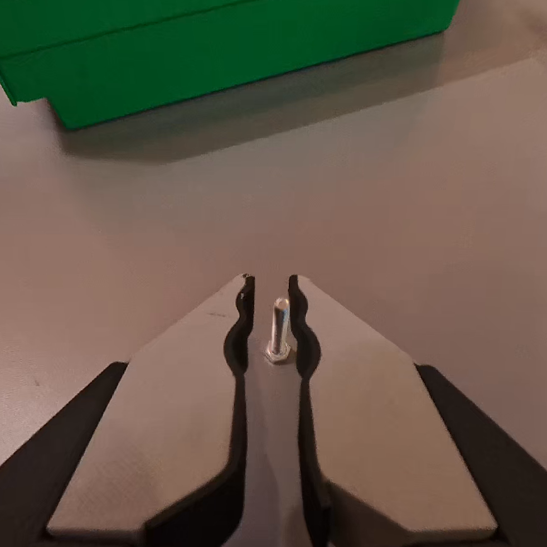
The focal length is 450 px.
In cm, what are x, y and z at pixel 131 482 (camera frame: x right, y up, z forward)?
(-2.2, -3.3, 6.7)

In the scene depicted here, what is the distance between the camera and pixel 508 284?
21.5 centimetres

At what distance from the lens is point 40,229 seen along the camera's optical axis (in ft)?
0.777

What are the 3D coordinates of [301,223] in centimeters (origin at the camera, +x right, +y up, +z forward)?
(1.5, 2.3, 23.8)

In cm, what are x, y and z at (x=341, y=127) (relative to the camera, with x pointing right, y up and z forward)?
(4.0, 8.4, 28.0)

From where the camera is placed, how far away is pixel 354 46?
312mm

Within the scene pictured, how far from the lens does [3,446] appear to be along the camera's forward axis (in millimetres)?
173

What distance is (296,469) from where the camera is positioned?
0.547 ft

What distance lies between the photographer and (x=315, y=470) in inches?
2.72

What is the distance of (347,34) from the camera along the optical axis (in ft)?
0.990

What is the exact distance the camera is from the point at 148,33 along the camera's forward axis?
249mm

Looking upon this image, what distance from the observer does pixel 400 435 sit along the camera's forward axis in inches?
2.99
